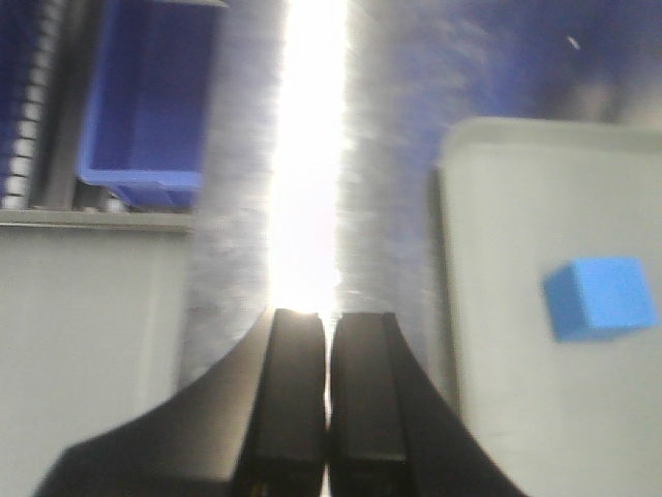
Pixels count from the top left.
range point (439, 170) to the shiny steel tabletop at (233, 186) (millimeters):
127
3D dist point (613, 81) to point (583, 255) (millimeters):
149
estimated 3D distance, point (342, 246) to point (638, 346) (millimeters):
168
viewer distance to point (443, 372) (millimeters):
269
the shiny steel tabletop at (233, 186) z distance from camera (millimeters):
303
